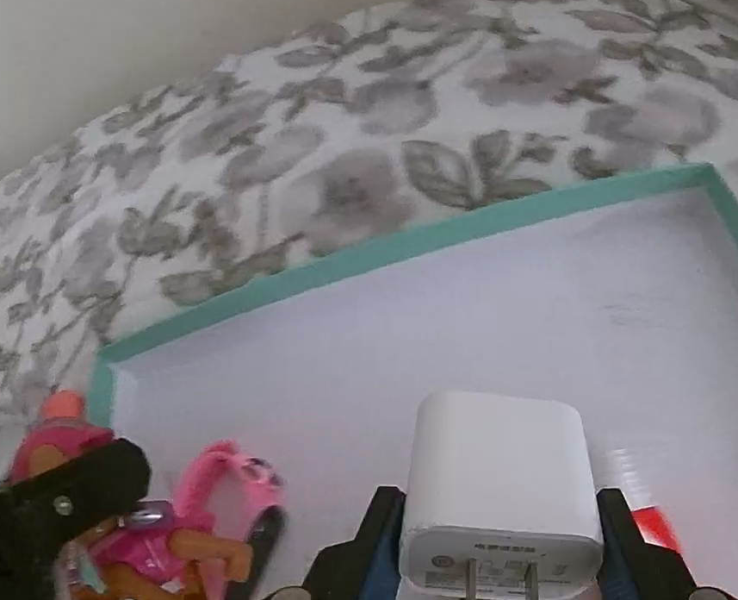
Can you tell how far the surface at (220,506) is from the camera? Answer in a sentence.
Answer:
I'd say 20.6 cm.
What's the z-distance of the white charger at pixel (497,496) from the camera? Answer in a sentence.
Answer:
The white charger at pixel (497,496) sits about 9.4 cm away.
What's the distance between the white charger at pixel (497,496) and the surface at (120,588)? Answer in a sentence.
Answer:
It comes to 12.0 cm.
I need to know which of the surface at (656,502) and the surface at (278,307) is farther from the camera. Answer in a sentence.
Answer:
The surface at (278,307) is the more distant one.
